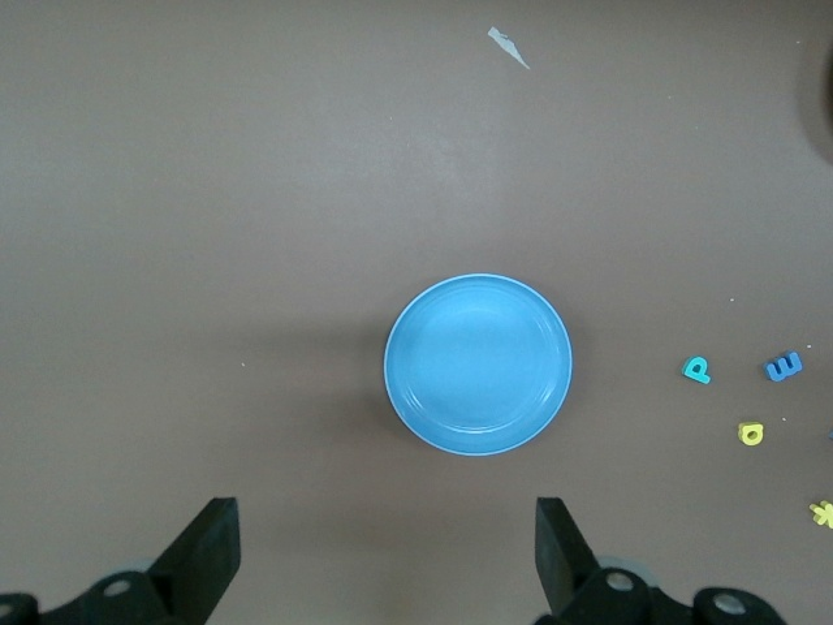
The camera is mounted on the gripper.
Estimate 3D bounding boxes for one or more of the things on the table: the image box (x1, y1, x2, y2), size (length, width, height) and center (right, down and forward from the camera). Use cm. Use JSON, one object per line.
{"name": "blue plate", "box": [384, 275, 571, 456], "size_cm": [19.1, 18.9, 2.2], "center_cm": [6.5, 5.7, 54.0]}

